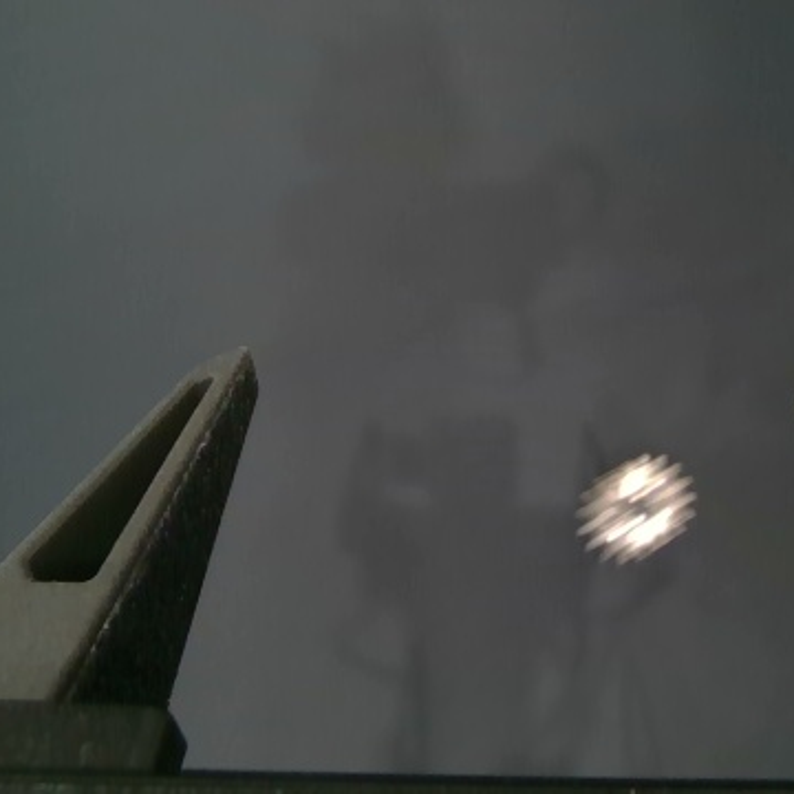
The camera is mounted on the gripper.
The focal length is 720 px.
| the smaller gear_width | 5.8 centimeters |
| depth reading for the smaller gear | 34.6 centimeters |
